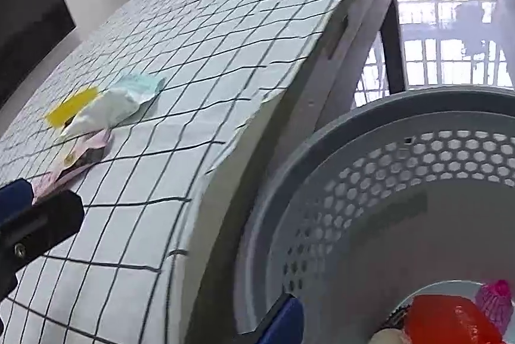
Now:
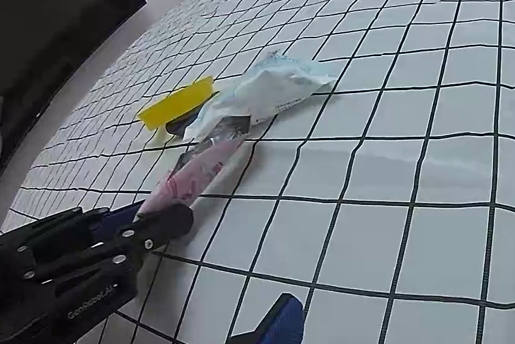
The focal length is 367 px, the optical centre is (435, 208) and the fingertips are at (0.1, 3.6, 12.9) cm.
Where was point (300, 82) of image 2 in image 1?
[129, 100]
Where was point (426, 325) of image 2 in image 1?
[155, 216]
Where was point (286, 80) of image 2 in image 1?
[122, 97]
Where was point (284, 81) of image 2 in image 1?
[121, 98]
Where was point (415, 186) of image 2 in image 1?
[179, 139]
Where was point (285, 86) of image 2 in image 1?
[121, 102]
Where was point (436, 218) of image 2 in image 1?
[180, 156]
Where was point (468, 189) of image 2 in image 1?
[205, 134]
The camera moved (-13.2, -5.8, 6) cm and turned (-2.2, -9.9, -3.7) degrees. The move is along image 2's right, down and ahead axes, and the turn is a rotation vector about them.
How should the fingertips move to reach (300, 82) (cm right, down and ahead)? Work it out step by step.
In image 1: (129, 100)
Lens distortion: too large to triangulate
Depth ≈ 22.5 cm
Right of the camera ≈ -9.1 cm
Down from the camera ≈ -8.5 cm
From the fingertips = (right, down, depth) - fingertips = (-9.1, -8.5, 22.5) - (0.1, 3.6, 12.9) = (-9.2, -12.1, 9.6) cm
Would the fingertips close on that exact spot? no
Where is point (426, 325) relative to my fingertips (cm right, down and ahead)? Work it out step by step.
In image 1: (155, 216)
Lens distortion: too large to triangulate
Depth ≈ 14.0 cm
Right of the camera = (x - centre x) · depth / focal length = (426 - 435) · 14.0 / 367 = -0.3 cm
Down from the camera = (y - centre y) · depth / focal length = (325 - 208) · 14.0 / 367 = 4.5 cm
From the fingertips = (right, down, depth) - fingertips = (-0.3, 4.5, 14.0) - (0.1, 3.6, 12.9) = (-0.4, 0.9, 1.1) cm
Would the fingertips close on that exact spot? maybe
